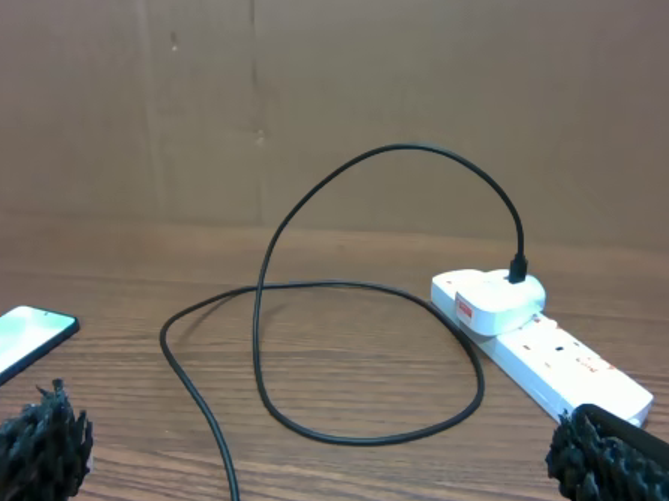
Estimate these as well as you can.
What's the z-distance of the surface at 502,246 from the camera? Roughly 0.597 m from the viewpoint.
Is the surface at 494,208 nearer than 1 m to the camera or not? Yes.
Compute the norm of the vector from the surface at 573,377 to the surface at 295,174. Straight line: 0.403 m.
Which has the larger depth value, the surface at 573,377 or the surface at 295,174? Probably the surface at 295,174.
